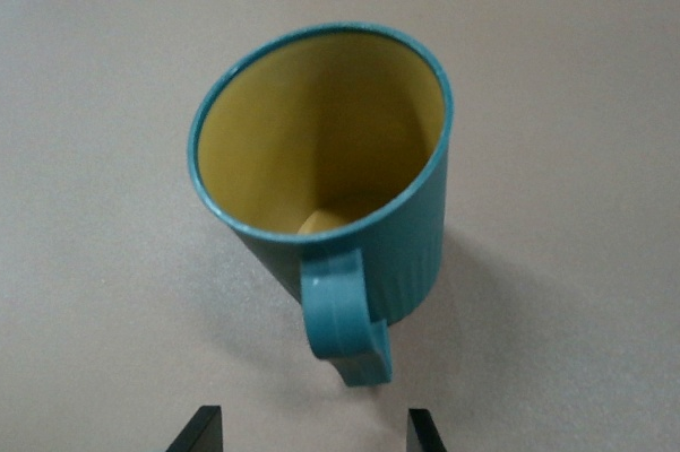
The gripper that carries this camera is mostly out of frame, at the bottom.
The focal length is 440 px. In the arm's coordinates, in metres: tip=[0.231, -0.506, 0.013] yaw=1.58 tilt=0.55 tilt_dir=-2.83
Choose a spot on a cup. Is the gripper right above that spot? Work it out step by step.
Cup: at (319, 141)
Spot straight below the gripper: (327, 445)
Error right in the image ≈ 0.008 m
Error up in the image ≈ 0.118 m
Image right, in the arm's axes = (cos(yaw), sin(yaw)) = (cos(1.58), sin(1.58)) = (-0.009, 1.000)
Image up, in the arm's axes = (-sin(yaw), cos(yaw)) = (-1.000, -0.009)
Move = error right × image right + error up × image up = 0.008 × (-0.009, 1.000) + 0.118 × (-1.000, -0.009) = (-0.118, 0.007) m
New position = tip + move = (0.231, -0.506) + (-0.118, 0.007) = (0.113, -0.499) m
Length of the move = √((-0.118)² + 0.007²) = 0.118 m
Lined up (within 0.02 m)? 0.118 ≥ 0.02, so no
